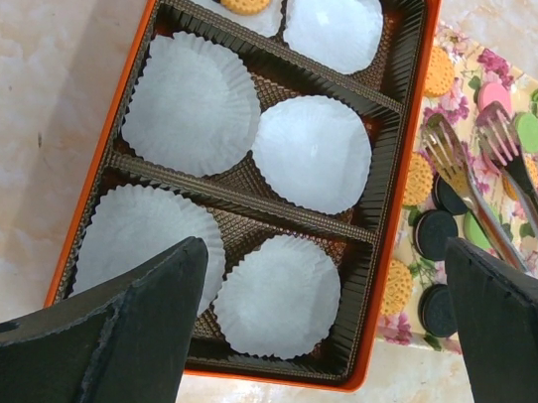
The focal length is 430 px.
[INFO] fingertips to the paper cup seen at <277, 302>: 185 millimetres
[INFO] end effector lateral offset to the flowered rectangular tray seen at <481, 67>: Right 164 millimetres
[INFO] distance from camera to the flowered rectangular tray: 445 millimetres
